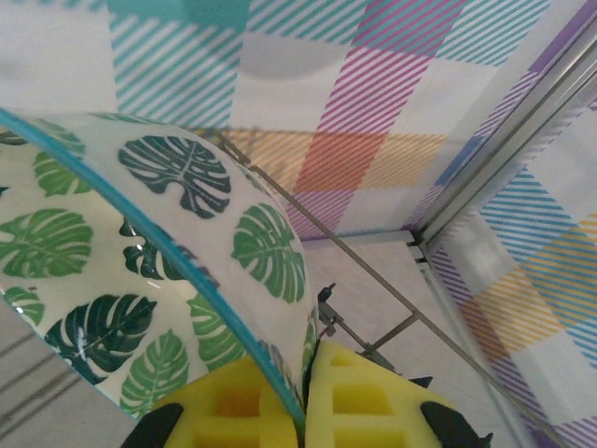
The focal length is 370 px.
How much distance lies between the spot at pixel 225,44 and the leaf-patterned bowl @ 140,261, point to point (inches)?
7.4

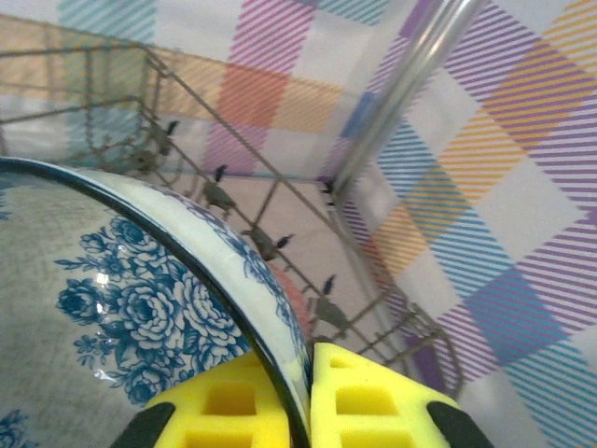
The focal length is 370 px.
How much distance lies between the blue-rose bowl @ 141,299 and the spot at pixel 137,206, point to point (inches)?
2.8

